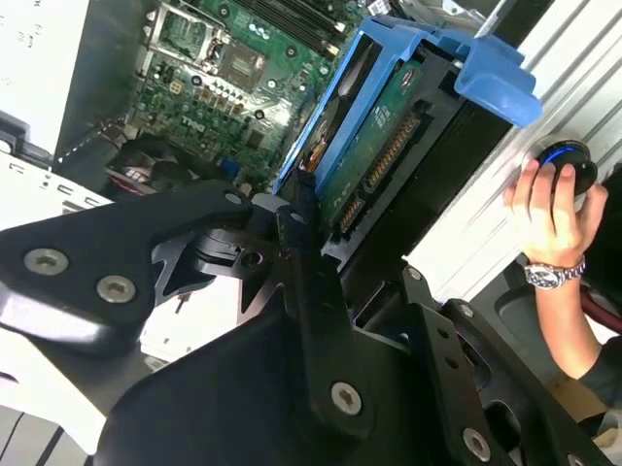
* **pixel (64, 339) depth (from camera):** 0.063 metres
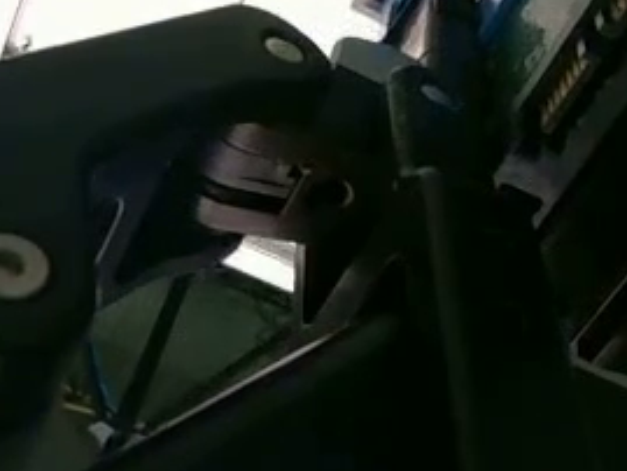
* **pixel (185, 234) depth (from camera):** 0.108 metres
